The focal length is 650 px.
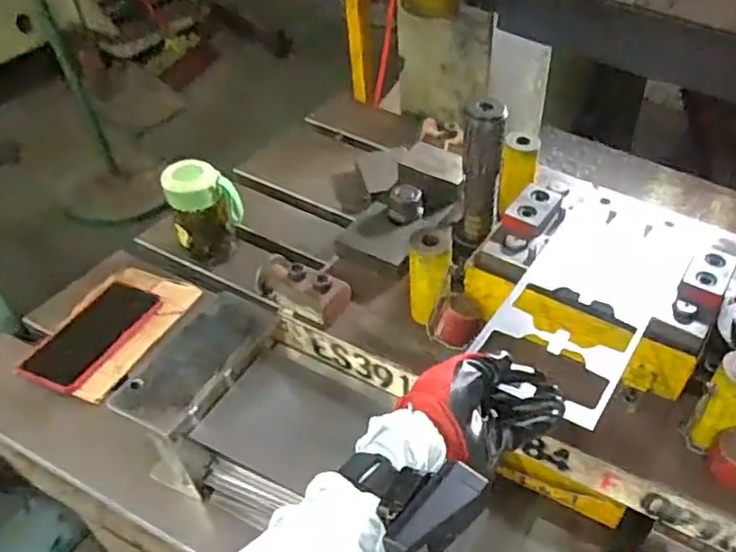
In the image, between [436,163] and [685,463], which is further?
[436,163]

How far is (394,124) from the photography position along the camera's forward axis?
126.1cm

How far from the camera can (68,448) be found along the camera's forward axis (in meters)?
0.79

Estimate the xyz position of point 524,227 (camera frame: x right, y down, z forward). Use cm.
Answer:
(15.5, -4.6, 63.6)

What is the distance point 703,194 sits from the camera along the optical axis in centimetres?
141.2

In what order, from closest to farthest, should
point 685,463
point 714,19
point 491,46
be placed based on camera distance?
1. point 714,19
2. point 685,463
3. point 491,46

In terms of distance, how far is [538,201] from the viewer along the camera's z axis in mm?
657

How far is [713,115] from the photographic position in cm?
216.1

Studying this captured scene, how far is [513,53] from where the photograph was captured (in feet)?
3.75

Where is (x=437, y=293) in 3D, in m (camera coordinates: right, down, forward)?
(0.071, 0.019, 0.640)

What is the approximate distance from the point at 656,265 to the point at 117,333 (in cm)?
63.6

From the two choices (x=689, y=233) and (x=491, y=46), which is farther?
(x=491, y=46)

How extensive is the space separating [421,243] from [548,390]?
0.20 meters

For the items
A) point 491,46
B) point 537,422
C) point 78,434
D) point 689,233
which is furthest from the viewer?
point 491,46

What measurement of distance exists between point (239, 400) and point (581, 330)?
339 mm

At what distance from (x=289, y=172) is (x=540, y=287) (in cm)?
62.6

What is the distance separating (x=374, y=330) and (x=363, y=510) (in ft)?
1.00

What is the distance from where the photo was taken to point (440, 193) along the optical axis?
0.81 m

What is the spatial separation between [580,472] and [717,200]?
42.48 inches

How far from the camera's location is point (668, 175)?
4.921ft

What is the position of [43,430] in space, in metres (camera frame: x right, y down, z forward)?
(-0.359, 0.182, 0.799)

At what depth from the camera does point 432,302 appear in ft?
2.12
